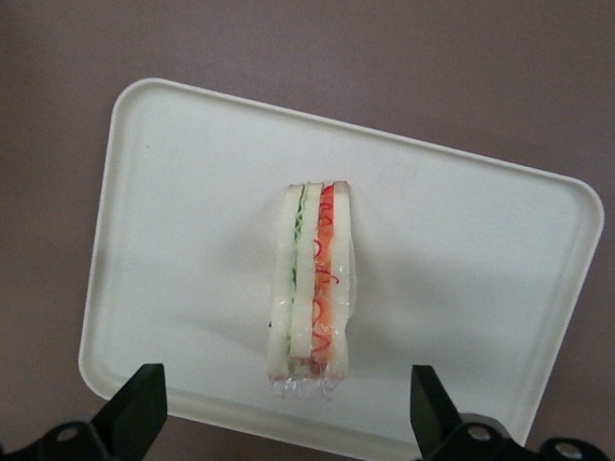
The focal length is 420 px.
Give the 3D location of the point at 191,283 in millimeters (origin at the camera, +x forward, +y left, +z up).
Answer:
(344, 95, -44)

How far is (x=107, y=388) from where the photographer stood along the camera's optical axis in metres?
0.361

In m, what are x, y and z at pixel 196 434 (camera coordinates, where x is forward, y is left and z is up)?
(0.367, 0.098, -0.180)

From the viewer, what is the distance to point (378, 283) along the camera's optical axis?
1.095 feet

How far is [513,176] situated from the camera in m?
0.313

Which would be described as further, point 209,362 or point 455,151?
point 209,362

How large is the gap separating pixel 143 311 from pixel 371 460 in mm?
232

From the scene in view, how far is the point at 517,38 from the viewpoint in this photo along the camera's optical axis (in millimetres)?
300

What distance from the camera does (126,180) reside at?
13.16 inches

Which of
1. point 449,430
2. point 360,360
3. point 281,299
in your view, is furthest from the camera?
point 360,360

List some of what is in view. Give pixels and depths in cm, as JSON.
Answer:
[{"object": "sandwich", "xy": [312, 295], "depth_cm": 25.3}, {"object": "tray", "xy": [471, 265], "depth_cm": 32.6}]

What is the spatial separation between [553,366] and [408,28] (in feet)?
0.950

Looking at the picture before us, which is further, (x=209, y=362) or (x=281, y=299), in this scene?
(x=209, y=362)

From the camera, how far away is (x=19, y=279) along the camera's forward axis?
0.356 m

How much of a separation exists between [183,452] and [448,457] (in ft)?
1.131

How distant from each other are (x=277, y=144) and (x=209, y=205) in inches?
2.82

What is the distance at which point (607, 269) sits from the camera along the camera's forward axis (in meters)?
0.320

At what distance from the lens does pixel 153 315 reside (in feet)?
1.151
